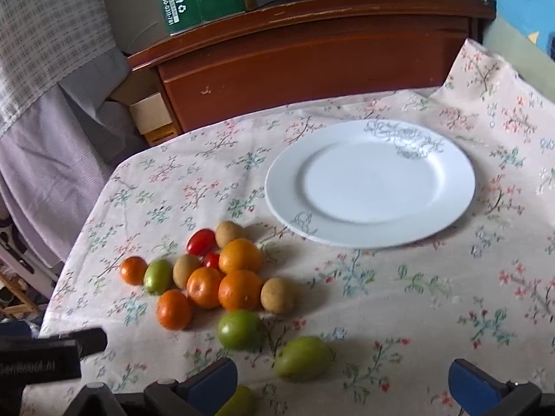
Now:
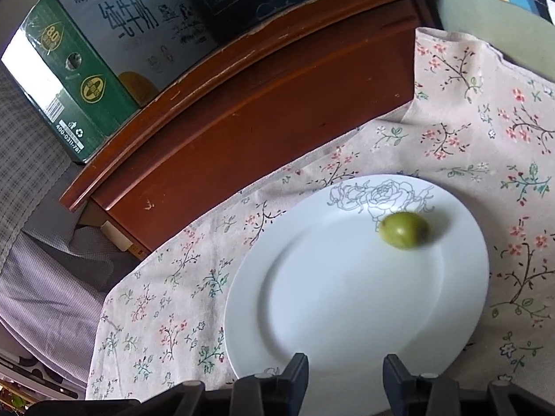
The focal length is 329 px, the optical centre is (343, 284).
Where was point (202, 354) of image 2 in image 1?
[232, 204]
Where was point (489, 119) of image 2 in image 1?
[493, 114]
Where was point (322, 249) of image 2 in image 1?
[354, 155]
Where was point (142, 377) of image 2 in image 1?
[156, 221]
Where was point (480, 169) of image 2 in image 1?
[478, 141]
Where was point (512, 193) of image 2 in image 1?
[497, 161]
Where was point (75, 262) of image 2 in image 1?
[94, 129]
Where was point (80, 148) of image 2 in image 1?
[175, 21]
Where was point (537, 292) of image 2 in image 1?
[502, 214]
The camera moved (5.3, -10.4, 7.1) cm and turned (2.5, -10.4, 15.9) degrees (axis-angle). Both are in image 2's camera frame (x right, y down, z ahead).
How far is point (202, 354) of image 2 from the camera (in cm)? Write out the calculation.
Same point in image 1: (232, 204)
Lens distortion: too large to triangulate
Depth: about 26.8 cm
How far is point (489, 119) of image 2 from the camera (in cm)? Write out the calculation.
Same point in image 1: (493, 114)
Lens distortion: too large to triangulate
Depth: about 24.3 cm
